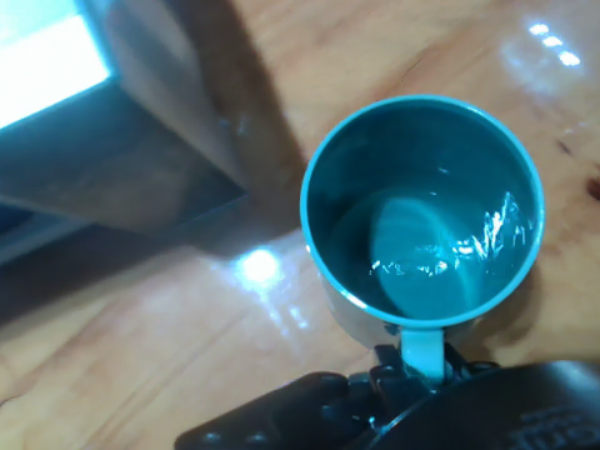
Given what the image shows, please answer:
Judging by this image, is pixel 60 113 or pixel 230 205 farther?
pixel 230 205

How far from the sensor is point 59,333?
1.495 feet

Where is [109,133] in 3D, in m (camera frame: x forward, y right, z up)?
(0.227, -0.075, 0.036)

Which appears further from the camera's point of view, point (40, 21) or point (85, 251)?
point (85, 251)

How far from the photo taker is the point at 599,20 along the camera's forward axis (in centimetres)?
44.1

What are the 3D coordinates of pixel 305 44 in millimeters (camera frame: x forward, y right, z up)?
(462, 5, 147)

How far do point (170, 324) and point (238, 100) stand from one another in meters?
0.187

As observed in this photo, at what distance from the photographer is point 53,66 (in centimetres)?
19.0

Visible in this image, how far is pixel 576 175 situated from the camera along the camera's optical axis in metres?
0.428

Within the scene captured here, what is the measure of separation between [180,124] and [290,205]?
0.195 metres

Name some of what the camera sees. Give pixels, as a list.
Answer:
- bowl (421,205)

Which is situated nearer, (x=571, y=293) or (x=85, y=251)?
(x=571, y=293)

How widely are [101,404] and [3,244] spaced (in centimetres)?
14.2

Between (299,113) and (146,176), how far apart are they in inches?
7.59

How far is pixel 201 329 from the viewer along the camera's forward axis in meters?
0.444

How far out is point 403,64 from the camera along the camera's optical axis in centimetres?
45.2

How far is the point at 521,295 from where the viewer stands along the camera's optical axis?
0.422m

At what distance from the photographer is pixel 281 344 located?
1.433ft
